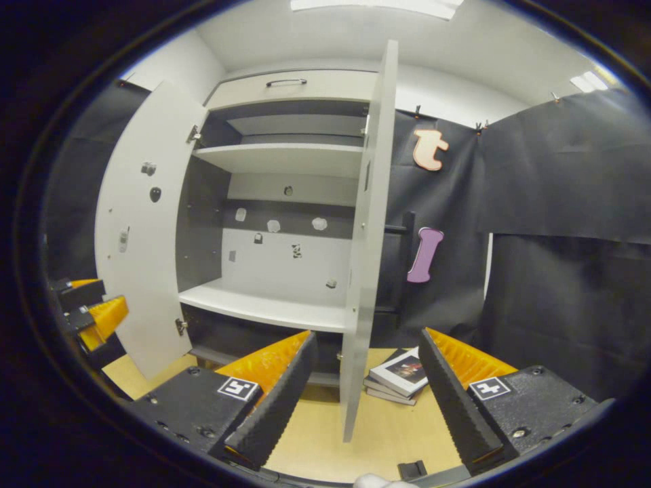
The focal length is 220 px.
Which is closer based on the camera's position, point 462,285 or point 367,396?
point 367,396

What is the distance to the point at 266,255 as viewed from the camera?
0.756 meters

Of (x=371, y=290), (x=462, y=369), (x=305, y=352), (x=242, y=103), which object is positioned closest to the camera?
(x=462, y=369)

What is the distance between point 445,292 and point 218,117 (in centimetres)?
127.4

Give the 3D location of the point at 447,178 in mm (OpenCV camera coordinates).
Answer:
(589, -377, 904)

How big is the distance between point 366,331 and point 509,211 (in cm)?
92.7

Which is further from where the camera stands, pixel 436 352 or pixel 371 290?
pixel 371 290

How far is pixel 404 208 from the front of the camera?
93.7 centimetres

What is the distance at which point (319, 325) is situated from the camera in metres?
0.479

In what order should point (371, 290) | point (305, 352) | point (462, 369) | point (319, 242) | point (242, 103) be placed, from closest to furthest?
point (462, 369), point (305, 352), point (371, 290), point (242, 103), point (319, 242)

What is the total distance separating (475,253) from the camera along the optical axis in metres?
0.898

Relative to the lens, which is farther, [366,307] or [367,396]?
[367,396]

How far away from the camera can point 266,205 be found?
0.746m

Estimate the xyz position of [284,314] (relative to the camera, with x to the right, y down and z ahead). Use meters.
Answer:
(-0.112, 0.204, 0.533)

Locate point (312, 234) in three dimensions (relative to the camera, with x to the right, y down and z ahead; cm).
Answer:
(-4.3, -3.5, 73.1)

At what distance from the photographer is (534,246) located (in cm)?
54.5

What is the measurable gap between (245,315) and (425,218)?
860 mm

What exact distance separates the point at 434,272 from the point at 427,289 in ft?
0.330

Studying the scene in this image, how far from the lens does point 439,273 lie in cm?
93.1

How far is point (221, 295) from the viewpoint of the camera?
588 mm

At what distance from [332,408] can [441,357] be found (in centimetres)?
66.5

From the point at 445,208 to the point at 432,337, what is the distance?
0.968 m

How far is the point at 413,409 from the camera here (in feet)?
1.482
